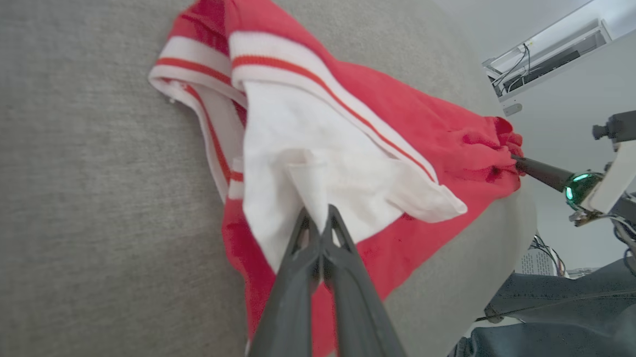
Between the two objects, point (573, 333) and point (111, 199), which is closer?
point (111, 199)

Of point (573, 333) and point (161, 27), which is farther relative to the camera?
point (573, 333)

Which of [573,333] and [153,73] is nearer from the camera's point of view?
[153,73]

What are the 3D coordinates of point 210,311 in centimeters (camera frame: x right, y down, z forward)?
(-4.5, 5.6, 11.4)

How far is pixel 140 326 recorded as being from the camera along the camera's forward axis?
0.10 m

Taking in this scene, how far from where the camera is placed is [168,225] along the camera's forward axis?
113 mm

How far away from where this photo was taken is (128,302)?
100mm

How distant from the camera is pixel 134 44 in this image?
0.410ft

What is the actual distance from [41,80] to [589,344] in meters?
0.90

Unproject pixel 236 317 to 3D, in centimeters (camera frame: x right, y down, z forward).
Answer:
(-3.5, 6.1, 11.9)

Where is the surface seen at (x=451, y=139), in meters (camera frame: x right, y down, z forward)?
(0.133, -0.040, 0.265)

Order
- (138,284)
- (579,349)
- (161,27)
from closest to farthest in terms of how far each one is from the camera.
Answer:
(138,284), (161,27), (579,349)

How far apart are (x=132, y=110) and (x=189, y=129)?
0.02m

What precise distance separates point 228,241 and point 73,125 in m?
0.08

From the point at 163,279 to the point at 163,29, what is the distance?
12.1cm

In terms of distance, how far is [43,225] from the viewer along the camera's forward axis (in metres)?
0.09

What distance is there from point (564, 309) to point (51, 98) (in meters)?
0.95

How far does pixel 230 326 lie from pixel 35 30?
0.15 m

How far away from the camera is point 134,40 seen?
0.13m

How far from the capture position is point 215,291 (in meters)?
0.12

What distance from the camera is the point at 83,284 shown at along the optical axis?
3.69 inches

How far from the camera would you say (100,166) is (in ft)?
0.34

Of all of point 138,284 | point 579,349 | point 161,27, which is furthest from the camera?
point 579,349
